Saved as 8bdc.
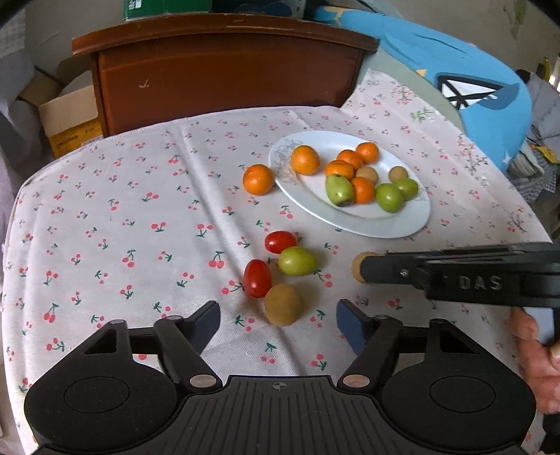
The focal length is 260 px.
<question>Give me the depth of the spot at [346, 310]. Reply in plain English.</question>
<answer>Estimated at 127 mm.</answer>
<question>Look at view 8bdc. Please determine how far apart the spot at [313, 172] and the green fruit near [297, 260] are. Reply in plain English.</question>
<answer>Around 128 mm, point to point.</answer>
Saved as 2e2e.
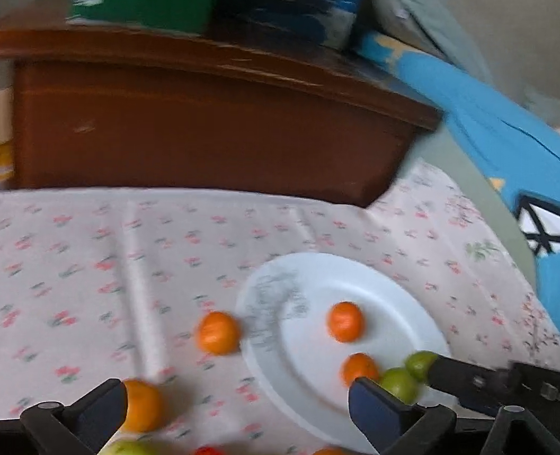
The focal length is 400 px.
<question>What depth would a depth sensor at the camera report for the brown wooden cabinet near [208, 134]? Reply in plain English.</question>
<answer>About 376 mm.</answer>
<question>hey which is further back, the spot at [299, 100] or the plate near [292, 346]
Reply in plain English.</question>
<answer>I think the spot at [299, 100].</answer>
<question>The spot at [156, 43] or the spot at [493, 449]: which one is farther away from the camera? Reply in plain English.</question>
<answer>The spot at [156, 43].</answer>
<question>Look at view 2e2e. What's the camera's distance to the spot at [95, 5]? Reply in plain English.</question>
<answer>254 mm.</answer>
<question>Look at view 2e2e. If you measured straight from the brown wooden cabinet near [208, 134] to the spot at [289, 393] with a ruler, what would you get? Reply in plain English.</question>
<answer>Roughly 251 mm.</answer>
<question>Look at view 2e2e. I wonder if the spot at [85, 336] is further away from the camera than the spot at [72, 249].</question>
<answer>No.</answer>
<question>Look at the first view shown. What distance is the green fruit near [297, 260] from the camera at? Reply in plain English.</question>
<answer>About 192 mm.</answer>
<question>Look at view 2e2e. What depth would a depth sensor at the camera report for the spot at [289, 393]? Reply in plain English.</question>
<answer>Roughly 246 mm from the viewpoint.</answer>
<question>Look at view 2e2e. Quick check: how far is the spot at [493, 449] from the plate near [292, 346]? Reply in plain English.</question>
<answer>About 231 mm.</answer>
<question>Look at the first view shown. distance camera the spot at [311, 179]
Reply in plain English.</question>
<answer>Estimated at 283 mm.</answer>
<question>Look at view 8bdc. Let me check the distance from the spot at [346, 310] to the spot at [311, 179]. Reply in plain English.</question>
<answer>Looks like 187 mm.</answer>
